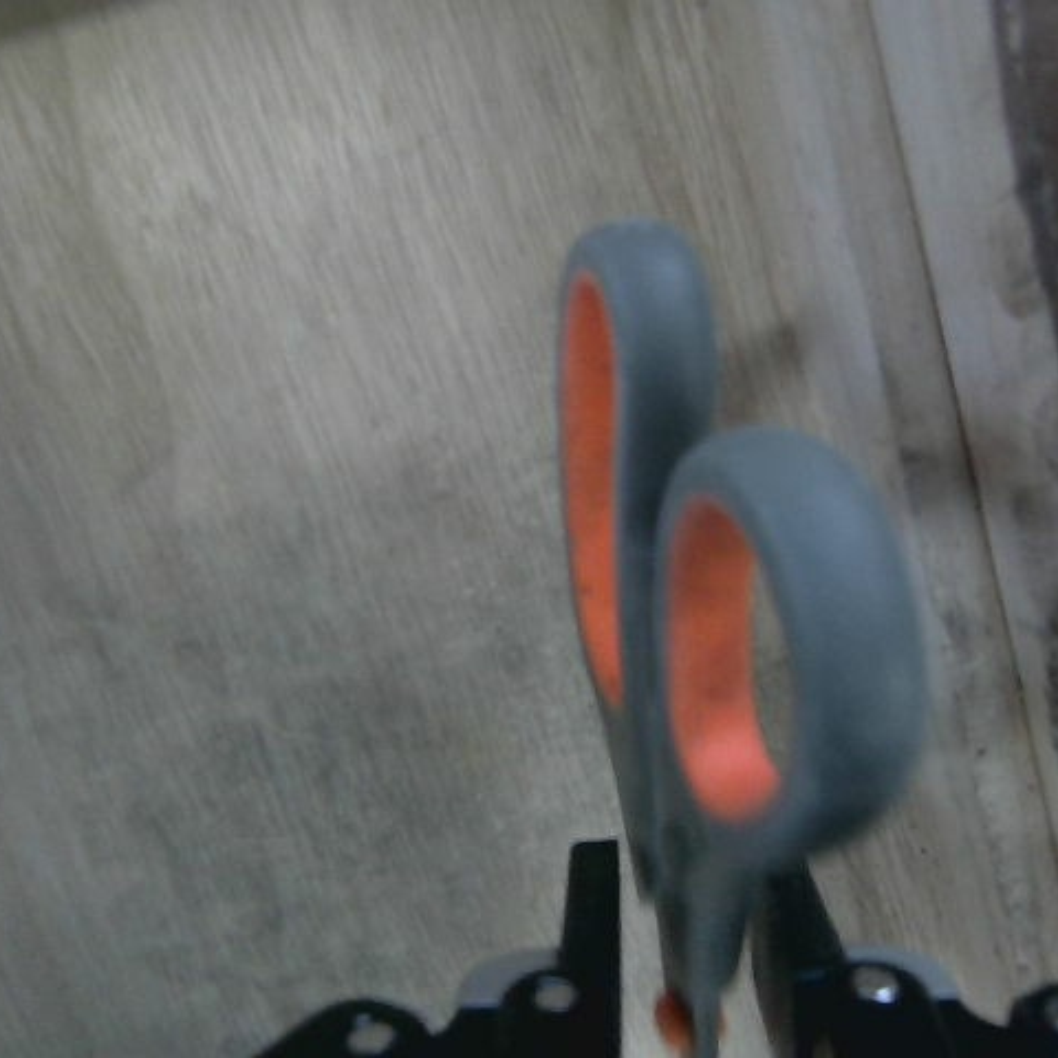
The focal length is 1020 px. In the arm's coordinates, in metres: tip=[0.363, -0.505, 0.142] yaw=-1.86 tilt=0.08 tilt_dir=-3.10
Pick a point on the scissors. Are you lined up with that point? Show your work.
Scissors: pixel (684, 512)
Spot straight below the gripper: (684, 902)
Error right in the image ≈ -0.004 m
Error up in the image ≈ 0.069 m
Image right, in the arm's axes = (cos(yaw), sin(yaw)) = (cos(-1.86), sin(-1.86)) = (-0.285, -0.958)
Image up, in the arm's axes = (-sin(yaw), cos(yaw)) = (0.958, -0.285)
Move = error right × image right + error up × image up = -0.004 × (-0.285, -0.958) + 0.069 × (0.958, -0.285) = (0.067, -0.016) m
Goal = tip + move = (0.363, -0.505) + (0.067, -0.016) = (0.430, -0.521) m
Length of the move = √(0.067² + (-0.016)²) = 0.069 m
Lined up (within 0.02 m)? 0.069 ≥ 0.02, so no
